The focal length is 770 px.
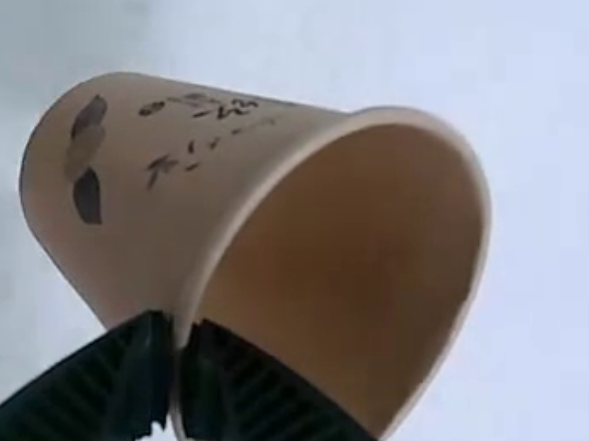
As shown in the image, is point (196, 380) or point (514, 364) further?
point (514, 364)

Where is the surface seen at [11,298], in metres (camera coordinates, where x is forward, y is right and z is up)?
(0.262, -0.099, -0.027)

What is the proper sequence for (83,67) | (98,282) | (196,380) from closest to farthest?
(196,380) → (98,282) → (83,67)

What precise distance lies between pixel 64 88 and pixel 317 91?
0.301ft

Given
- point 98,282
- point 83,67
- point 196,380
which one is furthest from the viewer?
point 83,67

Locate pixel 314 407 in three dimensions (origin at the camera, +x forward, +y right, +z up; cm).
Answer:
(11.1, 0.3, -2.7)

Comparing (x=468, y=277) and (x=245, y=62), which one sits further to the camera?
(x=245, y=62)

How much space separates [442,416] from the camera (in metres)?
0.312

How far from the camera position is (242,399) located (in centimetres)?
11.3

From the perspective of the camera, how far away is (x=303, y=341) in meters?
0.194

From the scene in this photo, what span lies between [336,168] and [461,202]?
0.030 metres

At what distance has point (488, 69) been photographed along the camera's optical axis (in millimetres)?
307

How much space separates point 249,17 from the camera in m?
0.280

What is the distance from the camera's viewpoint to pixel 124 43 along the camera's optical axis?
0.268 m

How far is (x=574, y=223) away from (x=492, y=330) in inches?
2.14

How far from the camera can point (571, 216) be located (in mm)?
321

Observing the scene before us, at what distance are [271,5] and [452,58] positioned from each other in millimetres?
73

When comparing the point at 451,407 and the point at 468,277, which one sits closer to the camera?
the point at 468,277

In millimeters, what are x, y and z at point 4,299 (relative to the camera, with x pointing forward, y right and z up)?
(262, -101, -28)

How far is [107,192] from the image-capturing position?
0.160 meters

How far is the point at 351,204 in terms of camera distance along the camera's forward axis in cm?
18.8

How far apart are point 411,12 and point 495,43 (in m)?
0.036
